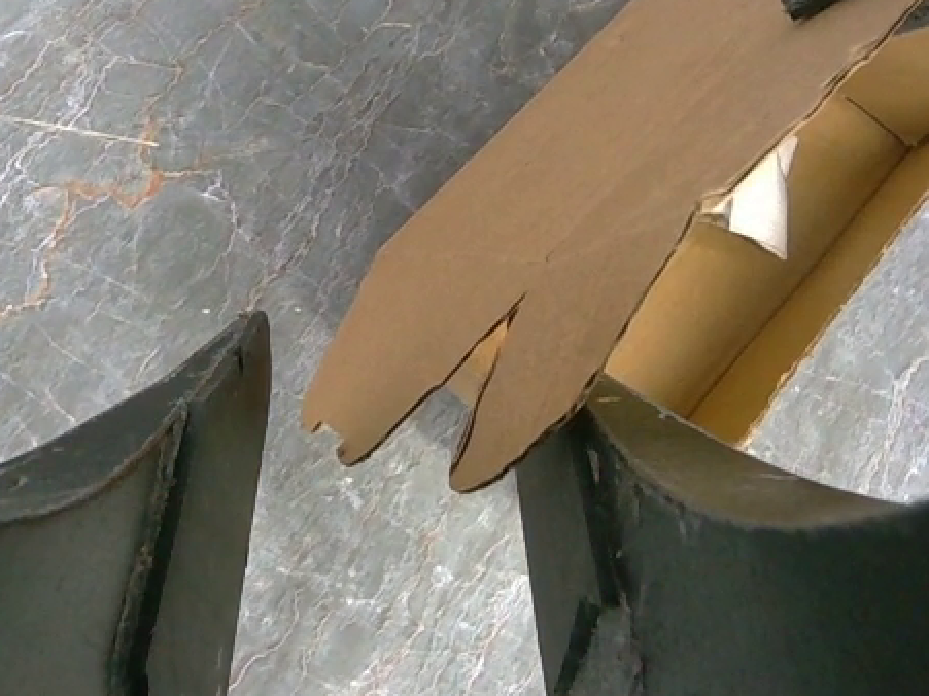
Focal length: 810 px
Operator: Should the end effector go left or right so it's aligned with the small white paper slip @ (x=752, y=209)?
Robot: right
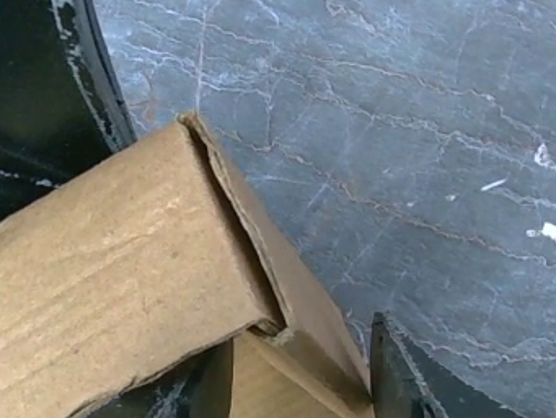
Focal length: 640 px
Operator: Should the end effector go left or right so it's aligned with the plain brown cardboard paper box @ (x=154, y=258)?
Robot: left
